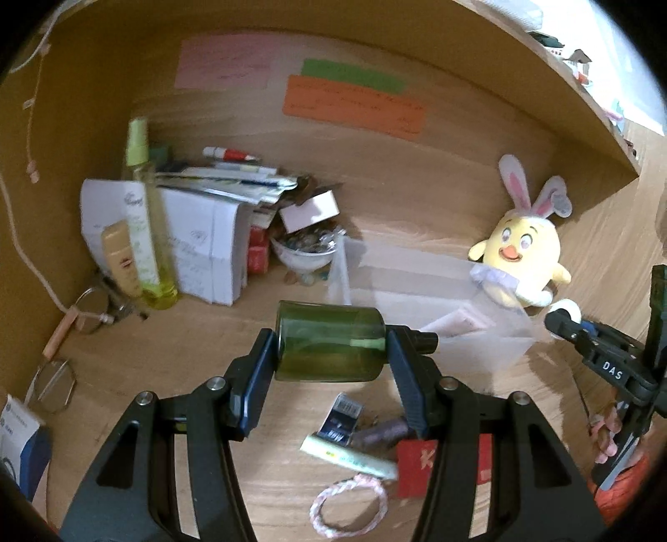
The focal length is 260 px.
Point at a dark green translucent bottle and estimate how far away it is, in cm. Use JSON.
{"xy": [329, 346], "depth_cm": 10.8}
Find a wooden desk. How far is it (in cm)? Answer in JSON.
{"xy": [259, 458], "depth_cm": 16.3}
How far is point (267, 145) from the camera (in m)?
0.34
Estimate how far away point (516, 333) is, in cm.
27.8
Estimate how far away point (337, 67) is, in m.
0.28
